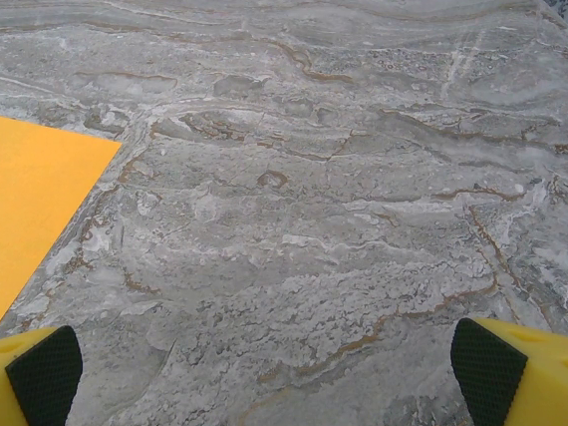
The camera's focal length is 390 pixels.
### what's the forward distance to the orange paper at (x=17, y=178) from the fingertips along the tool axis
11.4 centimetres

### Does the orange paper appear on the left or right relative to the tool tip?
left

